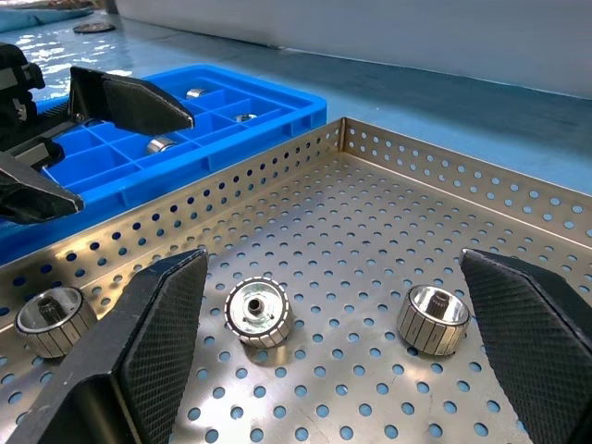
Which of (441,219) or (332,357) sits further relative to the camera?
(441,219)

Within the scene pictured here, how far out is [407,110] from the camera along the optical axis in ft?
1.657

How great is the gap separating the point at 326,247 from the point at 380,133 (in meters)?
0.152

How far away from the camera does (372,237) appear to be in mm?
291

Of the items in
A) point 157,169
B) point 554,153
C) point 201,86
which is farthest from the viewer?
point 201,86

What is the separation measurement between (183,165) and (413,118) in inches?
12.97

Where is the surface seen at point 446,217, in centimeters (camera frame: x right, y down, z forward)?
(13.2, -0.4, 31.0)

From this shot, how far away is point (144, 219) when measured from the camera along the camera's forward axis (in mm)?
265

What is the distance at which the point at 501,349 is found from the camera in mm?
80

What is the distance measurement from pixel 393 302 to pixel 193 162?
0.180m

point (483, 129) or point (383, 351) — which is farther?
point (483, 129)

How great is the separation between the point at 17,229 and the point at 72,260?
0.038 metres

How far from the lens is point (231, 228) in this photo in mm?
304

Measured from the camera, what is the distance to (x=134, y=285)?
0.073m

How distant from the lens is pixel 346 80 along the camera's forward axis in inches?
24.47

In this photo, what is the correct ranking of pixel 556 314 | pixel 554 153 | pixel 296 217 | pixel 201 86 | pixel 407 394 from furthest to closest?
pixel 201 86 → pixel 554 153 → pixel 296 217 → pixel 407 394 → pixel 556 314

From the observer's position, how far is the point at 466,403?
0.600 feet

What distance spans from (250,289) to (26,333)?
0.395 ft

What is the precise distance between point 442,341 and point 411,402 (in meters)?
0.036

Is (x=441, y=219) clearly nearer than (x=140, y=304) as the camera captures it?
No

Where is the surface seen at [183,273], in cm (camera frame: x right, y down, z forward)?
(-2.4, 1.1, 8.2)

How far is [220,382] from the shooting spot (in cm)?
19.5

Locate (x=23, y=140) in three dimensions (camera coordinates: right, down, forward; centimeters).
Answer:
(-13.0, -4.0, 17.5)
